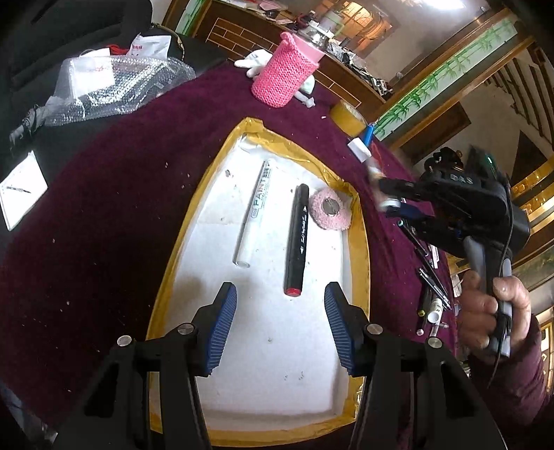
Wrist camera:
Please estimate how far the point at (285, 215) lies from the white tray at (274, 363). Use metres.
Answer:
About 0.153 metres
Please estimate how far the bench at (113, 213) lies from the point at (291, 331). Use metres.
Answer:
About 0.188 metres
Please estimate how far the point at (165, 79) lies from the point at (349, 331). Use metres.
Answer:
About 0.896 metres
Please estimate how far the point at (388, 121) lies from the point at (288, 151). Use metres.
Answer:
About 1.326 metres
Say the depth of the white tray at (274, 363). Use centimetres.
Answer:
About 15.6 centimetres
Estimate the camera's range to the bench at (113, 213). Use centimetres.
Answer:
About 14.2 centimetres
